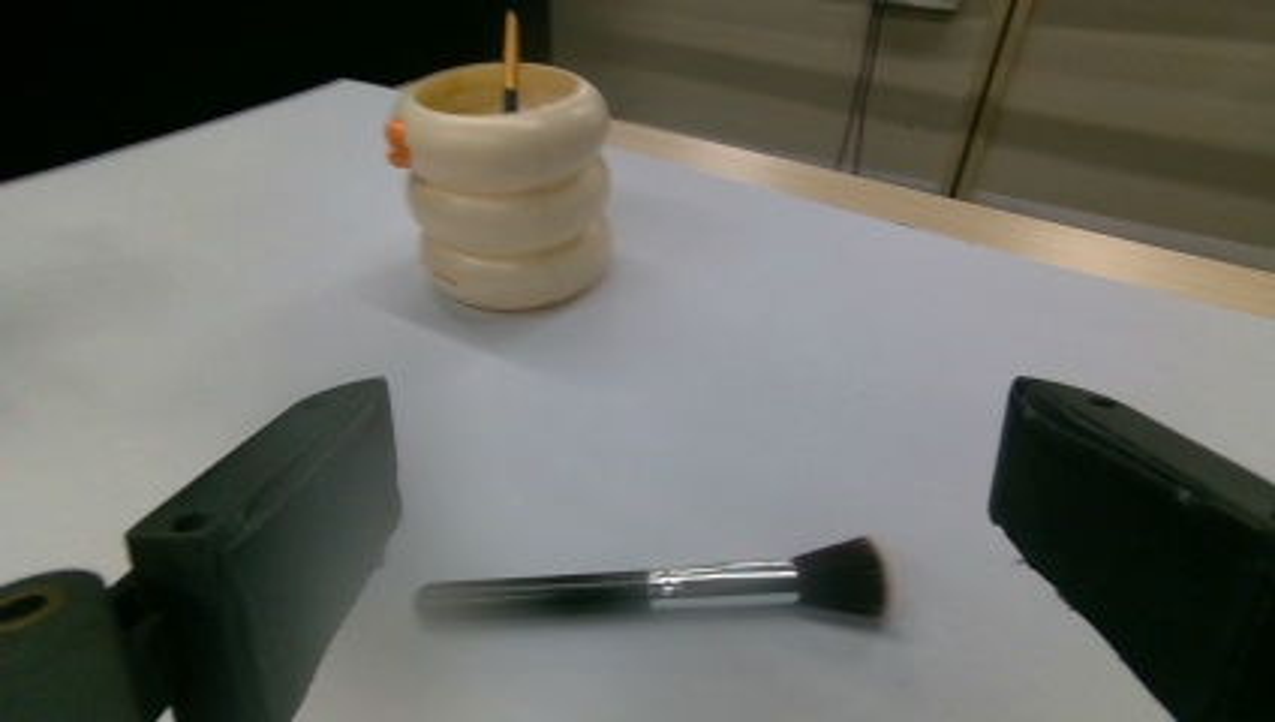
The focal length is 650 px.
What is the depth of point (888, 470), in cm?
25.2
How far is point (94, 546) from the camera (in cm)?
22.7
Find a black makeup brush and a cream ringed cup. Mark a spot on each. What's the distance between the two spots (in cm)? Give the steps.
Black makeup brush: pixel (657, 585), depth: about 20.4 cm
Cream ringed cup: pixel (506, 182), depth: about 28.3 cm
Gap in the image plane: about 16.1 cm
Depth gap = 28.3 - 20.4 = 7.9 cm
Total distance = sqrt(gap in the image plane^2 + depth gap^2) = sqrt(16.1^2 + 7.9^2) = 17.9 cm
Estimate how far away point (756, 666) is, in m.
0.194
